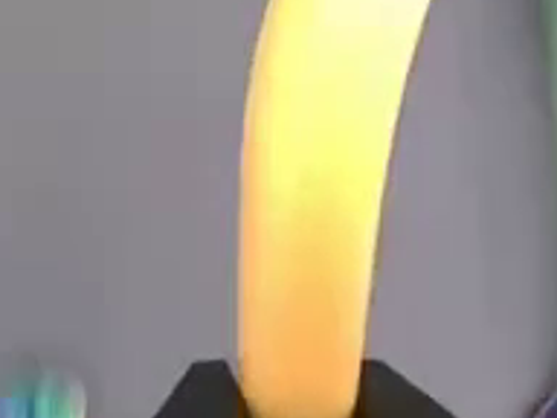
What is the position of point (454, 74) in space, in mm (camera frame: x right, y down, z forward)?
(35, -27, 199)

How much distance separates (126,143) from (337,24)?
101 mm

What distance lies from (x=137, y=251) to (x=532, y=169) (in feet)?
0.282

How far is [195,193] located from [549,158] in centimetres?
7.7

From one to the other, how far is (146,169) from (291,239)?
0.099 metres

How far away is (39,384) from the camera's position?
17.4cm

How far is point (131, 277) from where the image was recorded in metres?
0.179

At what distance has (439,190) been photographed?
199 millimetres

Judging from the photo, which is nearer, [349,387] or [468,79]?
[349,387]

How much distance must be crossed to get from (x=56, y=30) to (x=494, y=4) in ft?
0.295

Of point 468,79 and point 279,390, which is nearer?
point 279,390

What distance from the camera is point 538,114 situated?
20.6 centimetres

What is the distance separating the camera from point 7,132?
17.1 centimetres

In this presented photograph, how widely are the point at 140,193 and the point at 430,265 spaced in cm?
6.3

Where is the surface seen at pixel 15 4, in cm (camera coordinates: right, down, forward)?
(-4.8, -3.7, 17.1)

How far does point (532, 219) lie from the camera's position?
0.675ft

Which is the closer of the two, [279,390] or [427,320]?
[279,390]

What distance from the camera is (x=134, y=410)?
0.180 m

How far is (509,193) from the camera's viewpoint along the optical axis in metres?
0.204

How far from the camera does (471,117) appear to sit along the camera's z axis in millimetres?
201

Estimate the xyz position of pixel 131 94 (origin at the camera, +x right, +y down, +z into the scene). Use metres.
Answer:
(-0.028, -0.021, 0.178)
